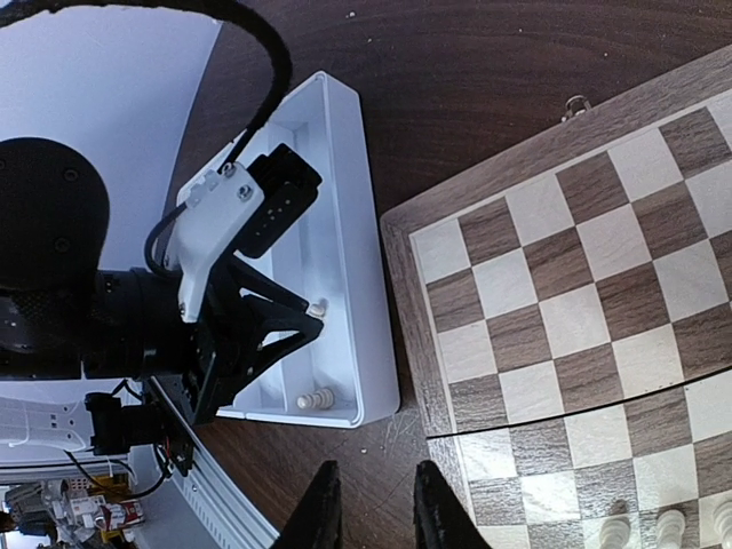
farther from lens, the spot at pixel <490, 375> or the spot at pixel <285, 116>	The spot at pixel <285, 116>
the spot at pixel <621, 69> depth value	18 centimetres
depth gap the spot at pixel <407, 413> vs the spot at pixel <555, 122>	5 centimetres
